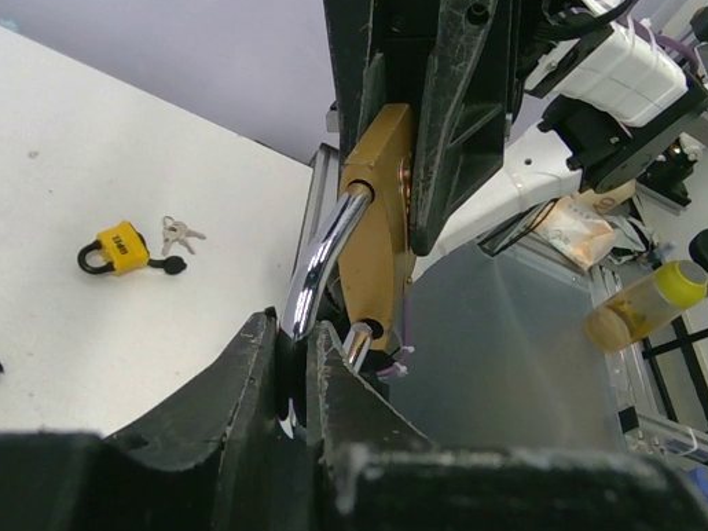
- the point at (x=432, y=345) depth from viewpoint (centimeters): 75.9
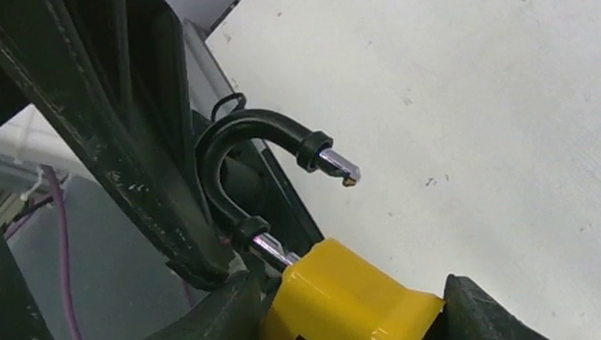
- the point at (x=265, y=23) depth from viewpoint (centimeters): 69.5
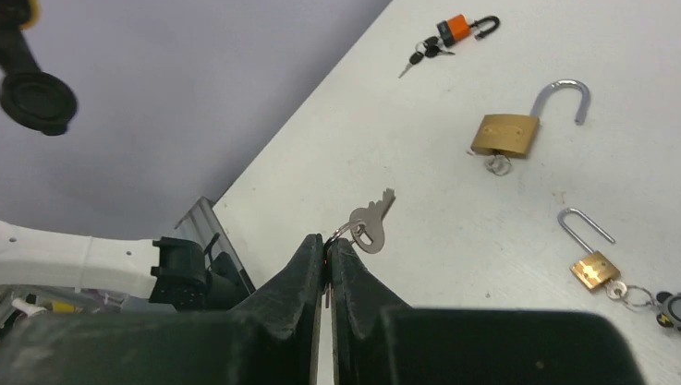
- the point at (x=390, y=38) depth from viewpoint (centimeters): 73.9
